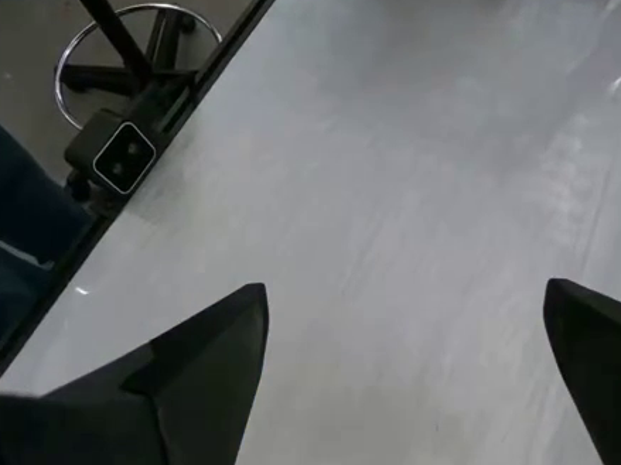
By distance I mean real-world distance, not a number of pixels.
Any idea how far pixel x=413, y=249 is from pixel x=558, y=125?
About 16.0 centimeters.
i need the depth for pixel x=246, y=386
About 9.4 centimeters from the camera.
Looking at this photo, is pixel x=135, y=17 farther from the camera than pixel x=528, y=352? Return a boolean.
true
Camera-to-pixel x=316, y=441 range?
29.1 centimeters, roughly.
